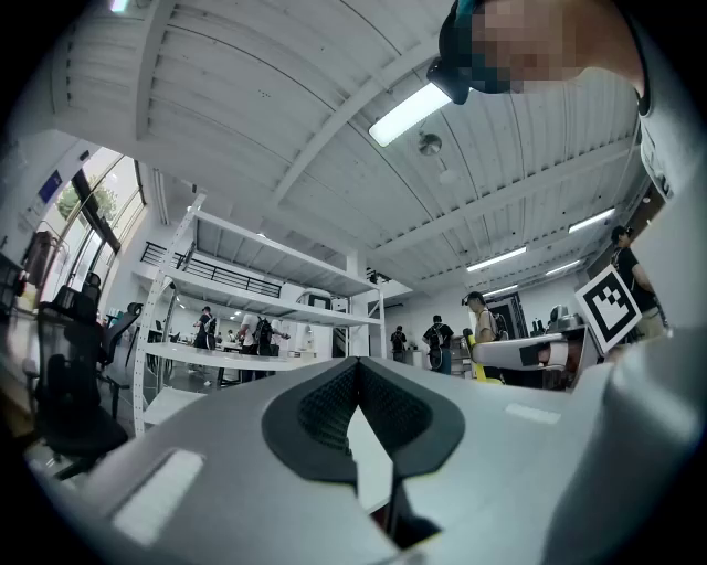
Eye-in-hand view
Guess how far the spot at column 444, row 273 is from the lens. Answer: 3.90 m
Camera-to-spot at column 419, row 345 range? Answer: 4.80 m
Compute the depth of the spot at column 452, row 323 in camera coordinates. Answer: 4.47 m
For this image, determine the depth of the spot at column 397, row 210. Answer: 2.14 m
